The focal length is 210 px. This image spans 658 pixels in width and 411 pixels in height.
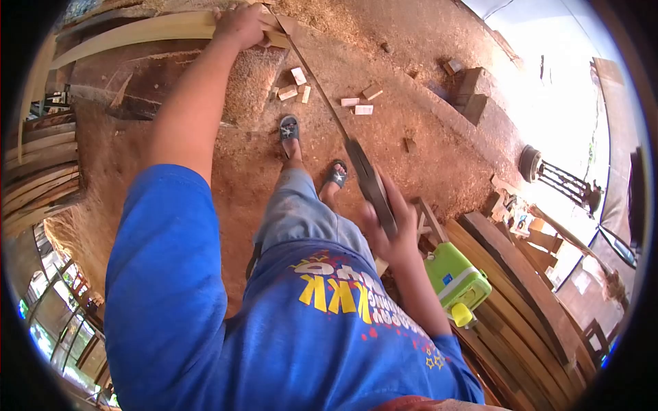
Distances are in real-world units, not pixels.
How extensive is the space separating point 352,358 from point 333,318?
0.05 m

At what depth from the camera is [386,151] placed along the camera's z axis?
122.2 cm

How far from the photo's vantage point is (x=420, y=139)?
120.4 cm

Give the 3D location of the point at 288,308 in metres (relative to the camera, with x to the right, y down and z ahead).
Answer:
(-0.033, 0.103, 0.177)

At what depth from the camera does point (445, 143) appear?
47.29 inches

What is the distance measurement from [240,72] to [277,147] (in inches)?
31.09

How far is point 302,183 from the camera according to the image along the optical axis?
0.65 meters

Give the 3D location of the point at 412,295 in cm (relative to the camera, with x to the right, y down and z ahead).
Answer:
(14.8, 16.2, 30.7)

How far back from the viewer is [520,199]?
1306 millimetres

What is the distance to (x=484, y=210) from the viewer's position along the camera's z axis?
4.401ft

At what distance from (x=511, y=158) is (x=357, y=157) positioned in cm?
195.1

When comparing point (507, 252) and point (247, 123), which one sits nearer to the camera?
point (247, 123)

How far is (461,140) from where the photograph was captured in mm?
1159

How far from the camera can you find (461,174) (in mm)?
1288

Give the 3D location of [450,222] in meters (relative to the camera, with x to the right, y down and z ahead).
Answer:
(0.971, 0.176, 1.399)

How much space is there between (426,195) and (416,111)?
58.8 cm

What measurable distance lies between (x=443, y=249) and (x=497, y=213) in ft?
2.97

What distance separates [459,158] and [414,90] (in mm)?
602

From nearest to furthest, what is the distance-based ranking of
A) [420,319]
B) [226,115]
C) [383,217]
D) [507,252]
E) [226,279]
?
[383,217] < [420,319] < [226,115] < [507,252] < [226,279]

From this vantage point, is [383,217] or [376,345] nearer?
[376,345]

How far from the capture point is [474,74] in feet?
4.68

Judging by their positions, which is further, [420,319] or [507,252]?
[507,252]

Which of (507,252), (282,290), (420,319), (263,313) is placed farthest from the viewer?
(507,252)
